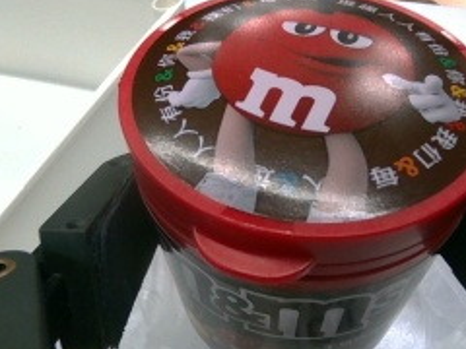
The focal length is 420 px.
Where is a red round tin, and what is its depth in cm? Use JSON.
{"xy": [309, 105], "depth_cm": 7.0}
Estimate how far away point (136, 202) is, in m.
0.085
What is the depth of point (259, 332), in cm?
7.4
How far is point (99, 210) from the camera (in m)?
0.072
